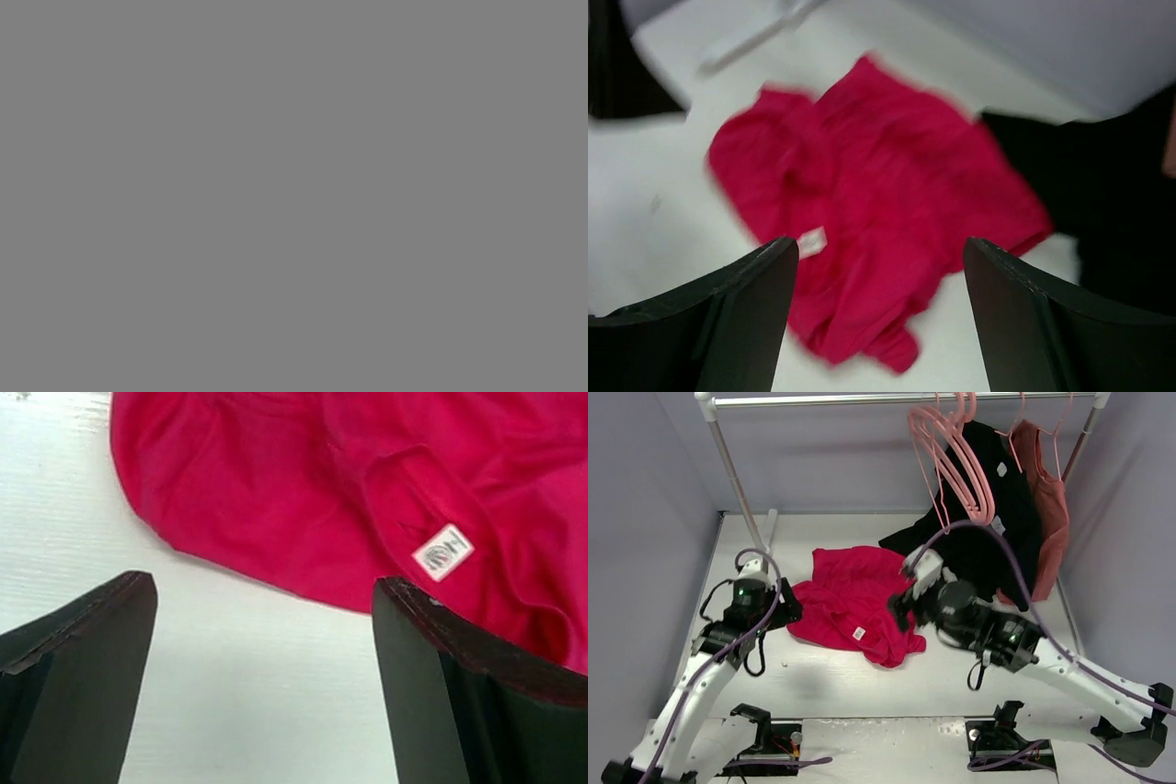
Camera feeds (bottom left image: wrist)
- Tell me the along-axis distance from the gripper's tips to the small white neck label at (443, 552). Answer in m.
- 0.121 m
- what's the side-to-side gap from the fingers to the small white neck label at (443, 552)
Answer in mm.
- 110 mm right
